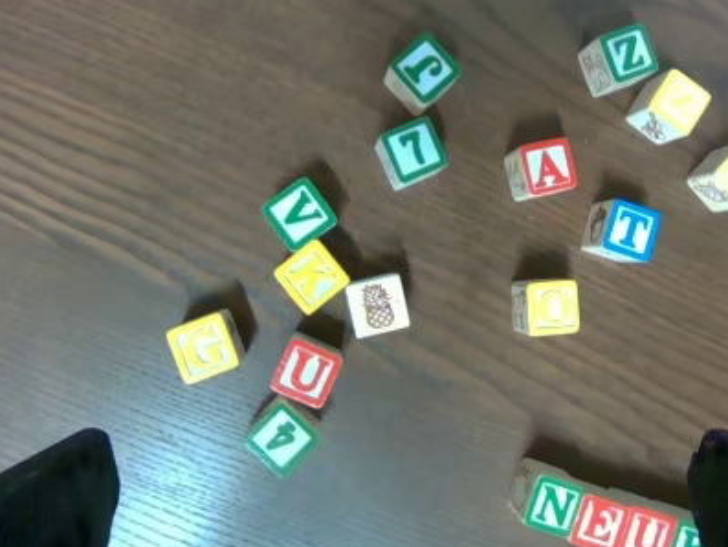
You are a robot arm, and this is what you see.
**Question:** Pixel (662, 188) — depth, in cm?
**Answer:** 37

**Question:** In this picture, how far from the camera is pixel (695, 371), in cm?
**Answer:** 37

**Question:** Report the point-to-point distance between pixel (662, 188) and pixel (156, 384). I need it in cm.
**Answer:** 33

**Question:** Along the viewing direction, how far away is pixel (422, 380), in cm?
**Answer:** 36

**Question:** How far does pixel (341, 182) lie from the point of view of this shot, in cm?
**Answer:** 35

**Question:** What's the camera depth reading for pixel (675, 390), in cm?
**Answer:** 37

